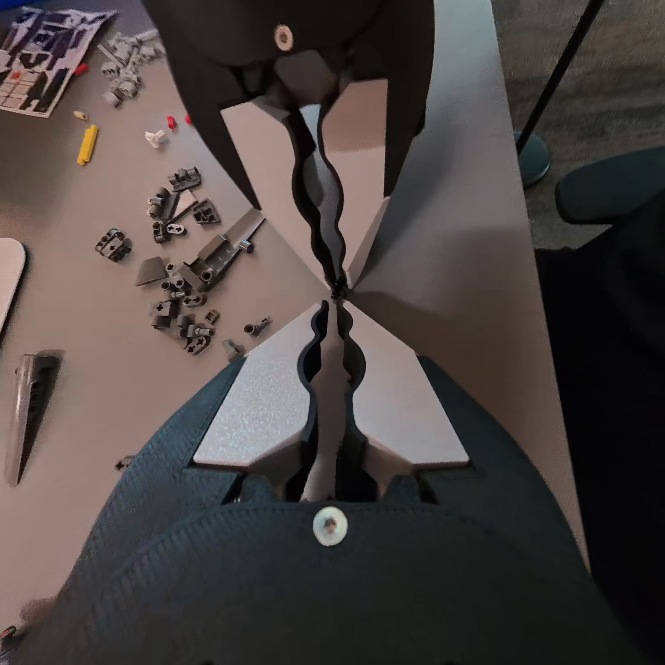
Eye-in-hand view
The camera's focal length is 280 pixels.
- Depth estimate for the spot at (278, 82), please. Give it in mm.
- 112mm from the camera.
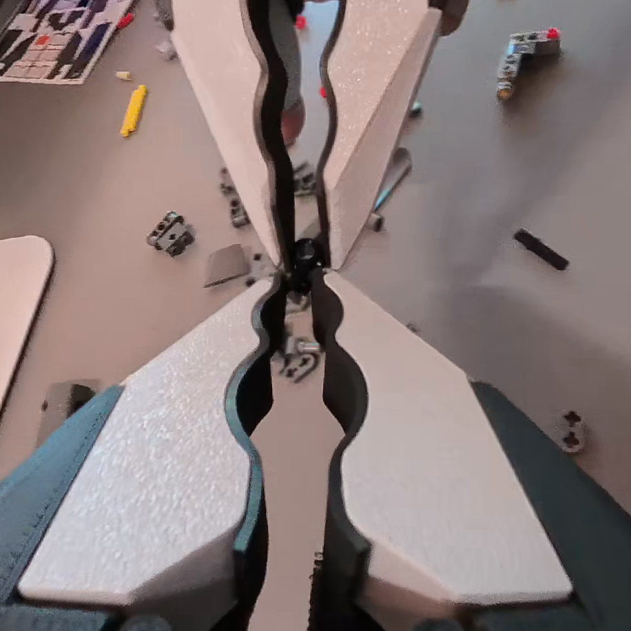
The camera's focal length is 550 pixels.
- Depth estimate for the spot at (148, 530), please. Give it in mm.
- 69mm from the camera.
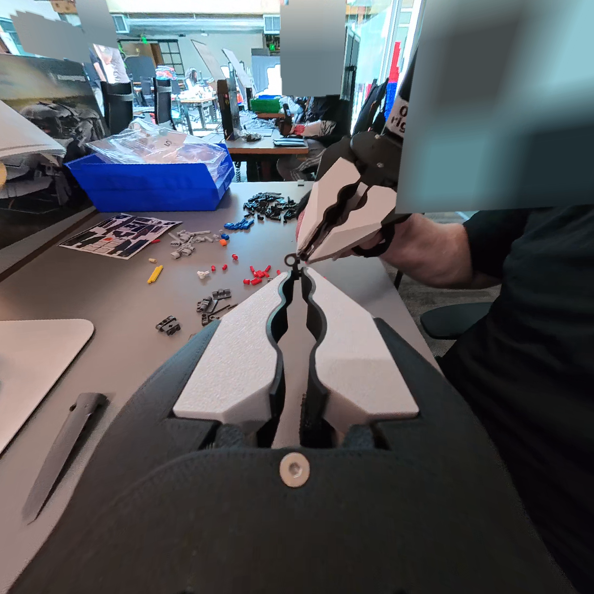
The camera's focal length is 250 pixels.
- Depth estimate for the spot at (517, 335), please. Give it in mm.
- 258mm from the camera.
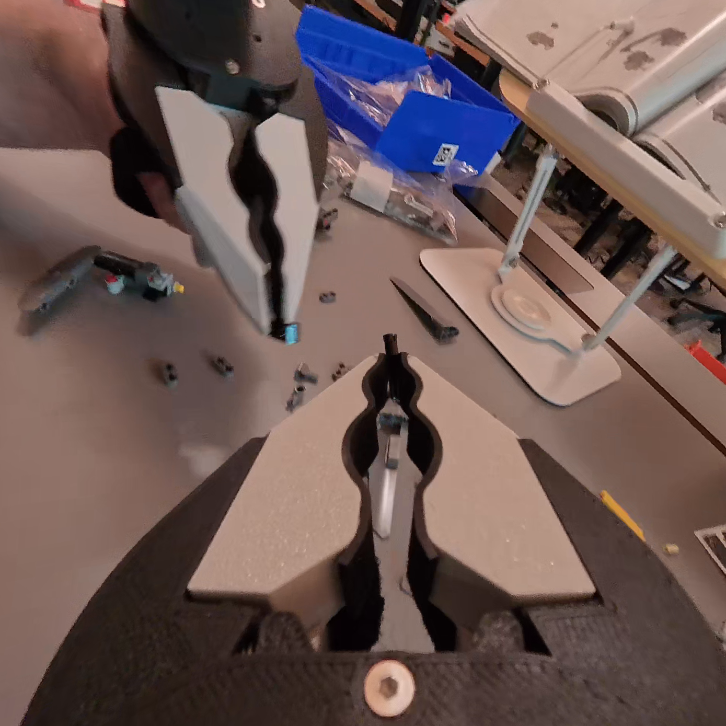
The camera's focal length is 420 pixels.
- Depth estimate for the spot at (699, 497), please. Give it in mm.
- 351mm from the camera.
